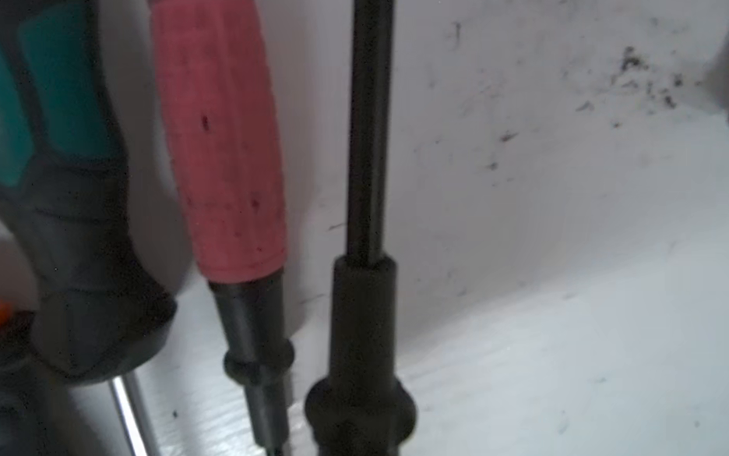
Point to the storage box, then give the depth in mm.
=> I don't see any storage box in this image.
How far does the pink-handled neighbour lie from the point of view of this shot?
=> I'd say 95 mm.
